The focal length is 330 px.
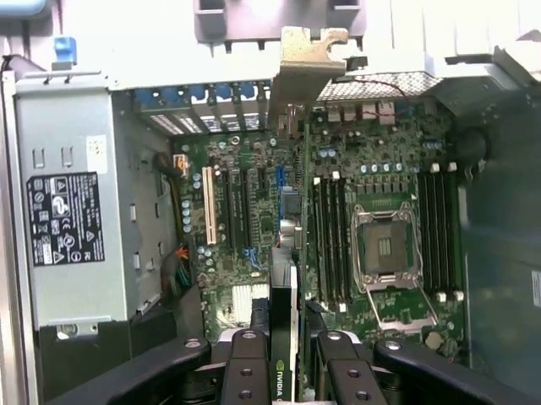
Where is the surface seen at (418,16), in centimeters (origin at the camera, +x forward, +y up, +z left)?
(40.4, 23.4, -18.3)

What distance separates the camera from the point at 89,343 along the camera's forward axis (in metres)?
0.234

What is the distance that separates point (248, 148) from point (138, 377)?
1.051 feet

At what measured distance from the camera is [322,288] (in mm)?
379

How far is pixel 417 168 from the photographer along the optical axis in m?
0.381

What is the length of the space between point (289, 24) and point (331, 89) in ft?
0.468

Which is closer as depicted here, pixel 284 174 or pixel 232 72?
pixel 232 72

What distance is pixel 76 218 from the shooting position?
9.18 inches

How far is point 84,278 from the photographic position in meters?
0.234

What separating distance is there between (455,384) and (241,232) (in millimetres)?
311

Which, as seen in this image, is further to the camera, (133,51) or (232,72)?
(133,51)

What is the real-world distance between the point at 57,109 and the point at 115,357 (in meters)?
0.181

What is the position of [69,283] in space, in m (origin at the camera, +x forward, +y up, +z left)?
(0.234, -0.055, 0.142)

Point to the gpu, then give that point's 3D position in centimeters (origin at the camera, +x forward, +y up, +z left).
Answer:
(292, 279), at (13.2, -2.9, -0.9)

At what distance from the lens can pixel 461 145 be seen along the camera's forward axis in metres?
0.371

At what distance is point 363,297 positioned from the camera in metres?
0.385

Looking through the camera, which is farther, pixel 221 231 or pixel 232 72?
pixel 221 231

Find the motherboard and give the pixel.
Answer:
(242, 279)

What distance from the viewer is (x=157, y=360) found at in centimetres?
8.8
